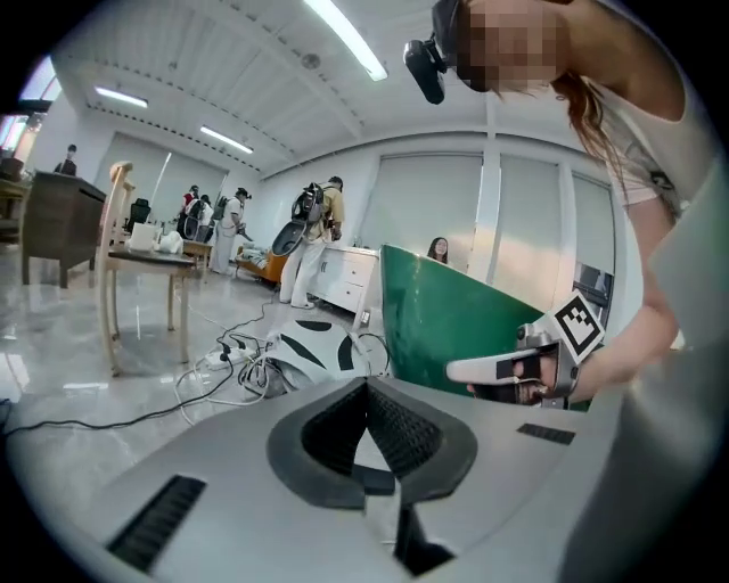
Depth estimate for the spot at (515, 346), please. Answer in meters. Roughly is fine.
Maybe 0.39 m.
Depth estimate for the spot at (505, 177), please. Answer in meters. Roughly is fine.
Maybe 1.52 m.
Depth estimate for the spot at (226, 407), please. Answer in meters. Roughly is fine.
Maybe 0.41 m.
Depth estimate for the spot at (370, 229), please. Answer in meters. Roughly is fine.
Maybe 2.46 m.
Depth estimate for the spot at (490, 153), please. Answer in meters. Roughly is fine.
Maybe 1.53 m.
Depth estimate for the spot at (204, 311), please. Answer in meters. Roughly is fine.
Maybe 0.98 m.
